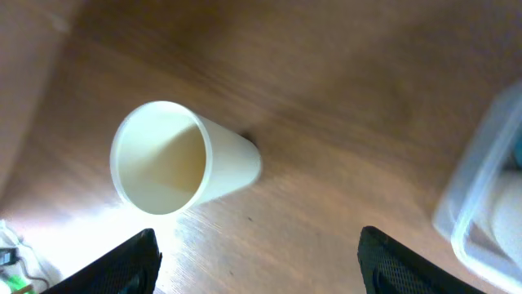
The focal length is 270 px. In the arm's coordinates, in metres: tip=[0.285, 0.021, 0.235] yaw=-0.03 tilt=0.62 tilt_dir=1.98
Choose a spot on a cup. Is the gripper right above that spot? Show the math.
Cup: at (183, 162)
Spot straight below the gripper: (318, 194)
Error right in the picture ≈ -0.137 m
Error up in the picture ≈ 0.037 m
Picture right, in the arm's axes = (cos(yaw), sin(yaw)) = (cos(-0.03), sin(-0.03)) = (1.000, -0.030)
Picture up, in the arm's axes = (-sin(yaw), cos(yaw)) = (0.030, 1.000)
Move = error right × picture right + error up × picture up = -0.137 × (1.000, -0.030) + 0.037 × (0.030, 1.000) = (-0.136, 0.041) m
New position = tip + move = (0.285, 0.021) + (-0.136, 0.041) = (0.149, 0.062) m
Distance to move = √((-0.136)² + 0.041²) = 0.142 m
Lined up (within 0.02 m)? 0.142 ≥ 0.02, so no
